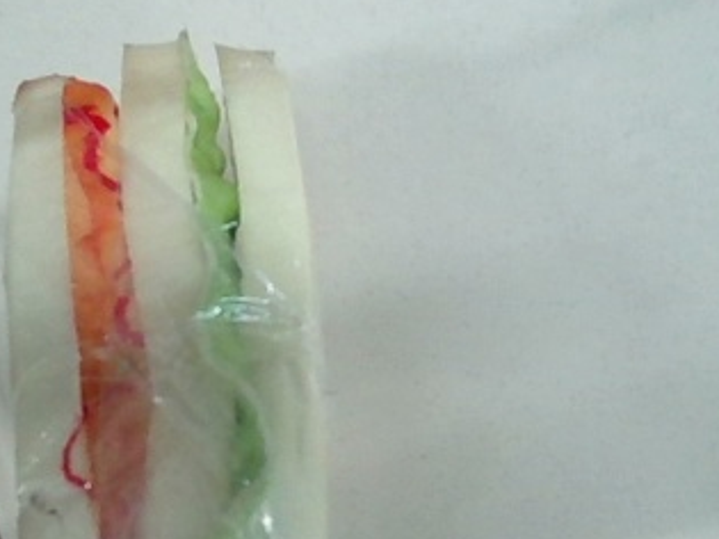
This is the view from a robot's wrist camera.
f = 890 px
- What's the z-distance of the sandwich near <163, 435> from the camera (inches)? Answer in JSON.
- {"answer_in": 4.3}
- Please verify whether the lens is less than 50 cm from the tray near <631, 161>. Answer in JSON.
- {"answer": true}
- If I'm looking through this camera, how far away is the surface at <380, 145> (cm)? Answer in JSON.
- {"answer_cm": 22.6}
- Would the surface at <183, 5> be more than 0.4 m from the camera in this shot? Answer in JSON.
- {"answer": false}
